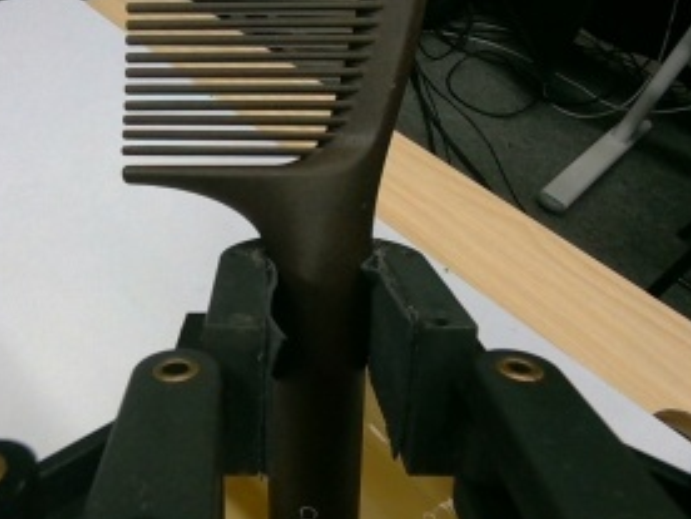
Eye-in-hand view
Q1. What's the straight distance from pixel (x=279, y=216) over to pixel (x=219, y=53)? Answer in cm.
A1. About 3 centimeters, straight-line.

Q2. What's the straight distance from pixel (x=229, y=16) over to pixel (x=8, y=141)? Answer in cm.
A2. About 29 centimeters, straight-line.

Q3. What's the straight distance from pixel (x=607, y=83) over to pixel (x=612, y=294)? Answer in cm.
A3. About 165 centimeters, straight-line.

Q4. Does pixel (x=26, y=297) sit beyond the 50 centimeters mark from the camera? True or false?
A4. false

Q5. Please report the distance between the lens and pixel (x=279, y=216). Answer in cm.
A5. 9 centimeters, roughly.

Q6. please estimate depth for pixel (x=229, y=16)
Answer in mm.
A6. Somewhere near 91 millimeters.

